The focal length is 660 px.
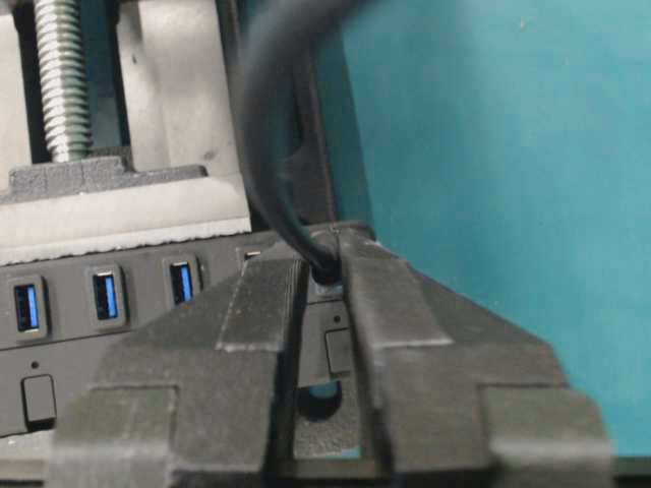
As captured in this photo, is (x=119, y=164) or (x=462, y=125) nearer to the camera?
(x=119, y=164)

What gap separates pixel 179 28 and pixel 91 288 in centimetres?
9.6

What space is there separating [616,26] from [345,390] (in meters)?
0.186

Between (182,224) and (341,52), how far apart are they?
11.0cm

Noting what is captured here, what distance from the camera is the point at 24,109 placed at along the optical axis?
8.37 inches

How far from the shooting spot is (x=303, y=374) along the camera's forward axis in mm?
185

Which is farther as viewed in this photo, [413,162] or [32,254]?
[413,162]

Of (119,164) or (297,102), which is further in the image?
(297,102)

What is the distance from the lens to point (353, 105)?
256mm

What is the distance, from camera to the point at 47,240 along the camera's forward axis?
184 millimetres

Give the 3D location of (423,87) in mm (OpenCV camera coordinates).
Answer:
(40, -64, 260)

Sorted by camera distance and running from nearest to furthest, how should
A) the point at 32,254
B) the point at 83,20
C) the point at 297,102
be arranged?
the point at 32,254 < the point at 83,20 < the point at 297,102

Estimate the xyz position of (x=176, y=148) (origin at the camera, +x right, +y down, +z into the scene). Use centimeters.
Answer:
(-4.8, -3.4, 21.6)

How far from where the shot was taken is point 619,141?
0.870 feet

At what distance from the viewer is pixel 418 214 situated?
0.832ft

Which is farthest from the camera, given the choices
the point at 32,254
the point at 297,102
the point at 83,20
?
the point at 297,102

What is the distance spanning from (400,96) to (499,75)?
0.042 m

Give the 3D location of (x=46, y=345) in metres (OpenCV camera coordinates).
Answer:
(-0.075, 0.025, 0.179)

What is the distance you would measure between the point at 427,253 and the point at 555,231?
2.05 inches

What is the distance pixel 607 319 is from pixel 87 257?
0.191m

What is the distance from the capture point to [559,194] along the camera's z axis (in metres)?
0.260

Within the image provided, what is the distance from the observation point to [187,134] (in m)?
0.217

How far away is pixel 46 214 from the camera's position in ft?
0.605
